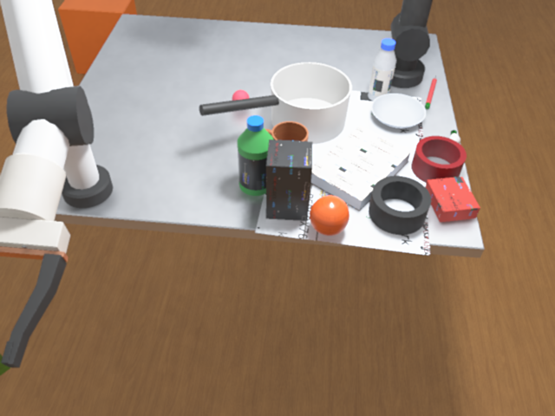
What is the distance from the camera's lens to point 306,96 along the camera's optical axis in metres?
1.236

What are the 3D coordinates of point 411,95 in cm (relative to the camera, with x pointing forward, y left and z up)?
(126.3, -31.9, 26.7)

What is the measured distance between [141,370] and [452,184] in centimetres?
97.3

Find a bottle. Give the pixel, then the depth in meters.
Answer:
(382, 70), 1.180 meters

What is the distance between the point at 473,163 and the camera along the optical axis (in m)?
2.078

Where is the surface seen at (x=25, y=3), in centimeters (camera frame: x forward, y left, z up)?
(63.2, 30.0, 24.4)

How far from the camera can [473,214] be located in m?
0.985

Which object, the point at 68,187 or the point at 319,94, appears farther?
the point at 319,94

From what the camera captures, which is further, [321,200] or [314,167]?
[314,167]

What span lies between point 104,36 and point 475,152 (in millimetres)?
1632

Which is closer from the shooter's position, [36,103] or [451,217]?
[36,103]

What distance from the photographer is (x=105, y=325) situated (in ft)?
5.107

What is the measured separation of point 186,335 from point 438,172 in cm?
88.7

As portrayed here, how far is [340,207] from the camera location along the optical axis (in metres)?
0.915

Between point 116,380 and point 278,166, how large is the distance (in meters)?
0.890

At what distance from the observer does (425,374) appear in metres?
1.472

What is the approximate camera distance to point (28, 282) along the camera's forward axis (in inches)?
65.15

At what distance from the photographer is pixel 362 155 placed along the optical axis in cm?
106.6
